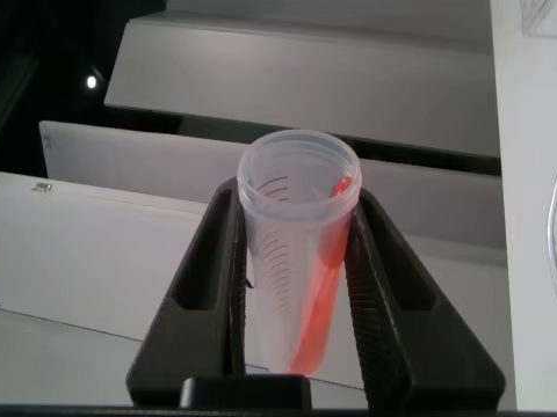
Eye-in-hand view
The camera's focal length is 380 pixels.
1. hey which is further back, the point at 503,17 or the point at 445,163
the point at 445,163
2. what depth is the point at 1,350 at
1.090 metres
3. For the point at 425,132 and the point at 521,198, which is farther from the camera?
the point at 425,132
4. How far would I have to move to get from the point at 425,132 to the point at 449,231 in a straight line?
0.562 metres
